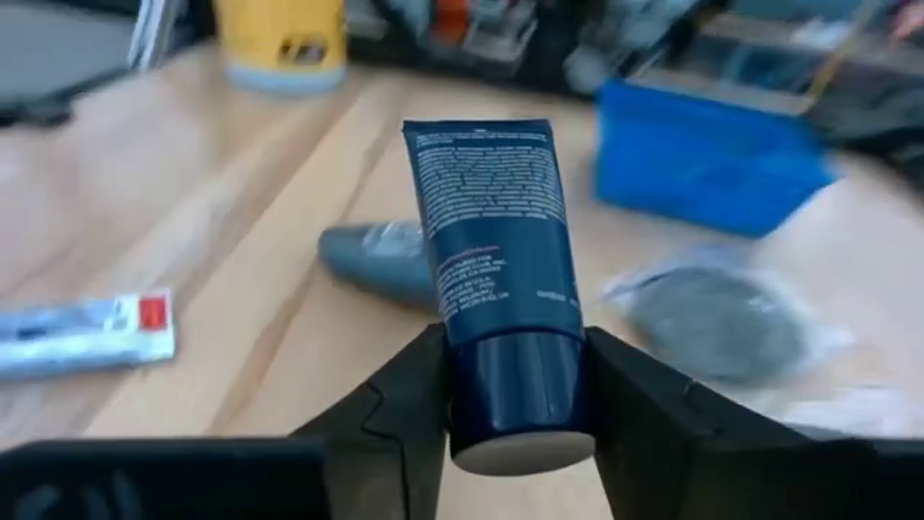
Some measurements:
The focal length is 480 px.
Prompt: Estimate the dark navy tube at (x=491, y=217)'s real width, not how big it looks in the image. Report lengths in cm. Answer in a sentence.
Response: A grasp on the dark navy tube at (x=491, y=217) requires a jaw opening of about 2.8 cm.

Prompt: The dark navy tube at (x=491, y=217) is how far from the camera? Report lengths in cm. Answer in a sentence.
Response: The camera sees the dark navy tube at (x=491, y=217) at a depth of 9.9 cm.

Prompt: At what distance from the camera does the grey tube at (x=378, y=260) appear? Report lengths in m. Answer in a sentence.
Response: Measured from the camera, the grey tube at (x=378, y=260) is 0.207 m away.

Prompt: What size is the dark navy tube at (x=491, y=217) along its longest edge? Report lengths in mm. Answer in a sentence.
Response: From one end to the other, the dark navy tube at (x=491, y=217) is roughly 78 mm.

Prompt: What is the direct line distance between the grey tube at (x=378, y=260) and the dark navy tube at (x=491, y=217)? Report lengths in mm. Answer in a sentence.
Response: The grey tube at (x=378, y=260) and the dark navy tube at (x=491, y=217) are 117 mm apart.

